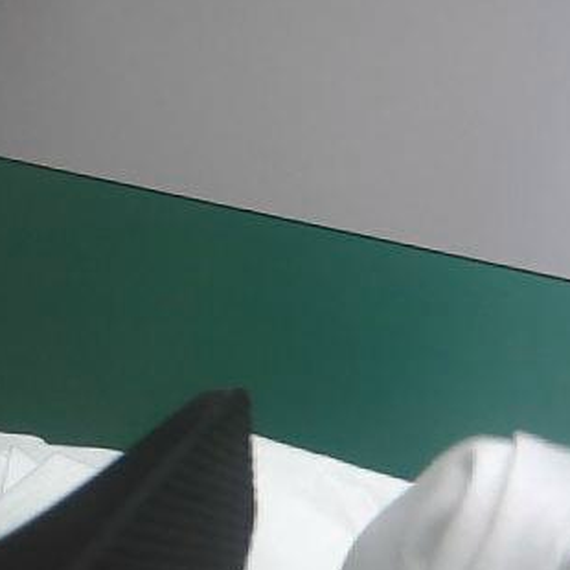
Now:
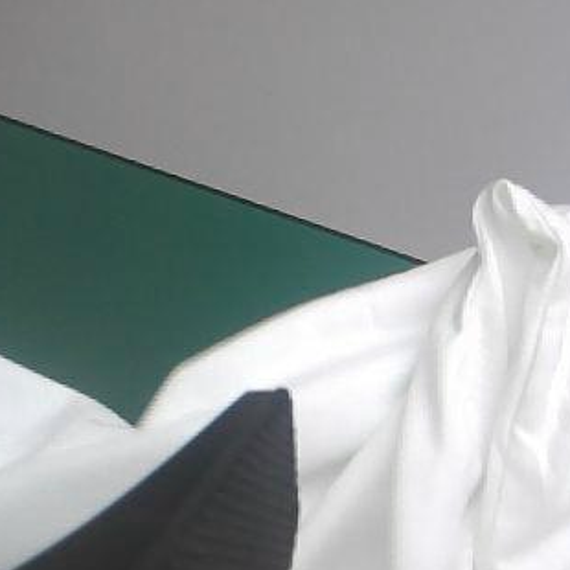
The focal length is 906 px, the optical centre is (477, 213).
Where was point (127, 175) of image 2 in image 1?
[210, 209]
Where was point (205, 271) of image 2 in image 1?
[266, 261]
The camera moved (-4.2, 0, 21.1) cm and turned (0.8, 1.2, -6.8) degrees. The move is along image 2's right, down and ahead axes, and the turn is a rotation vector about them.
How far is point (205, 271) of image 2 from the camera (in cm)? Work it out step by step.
Same point in image 1: (266, 261)
Lens distortion: small
With the camera's turn undone = (266, 261) rotated by (-0.8, -1.2, 6.8) degrees = (241, 247)
Shift in x = 241 - 205 = 36 px
Pixels from centre = 241 - 477 = -236 px
Depth = (focal length · move right - pixels from centre · move ahead) / shift = (906 · (-4.2) - (-236) · 21.1) / 36 = (-3805.2 - (-4979.6)) / 36 = 1174.4 / 36 = 32.6 cm
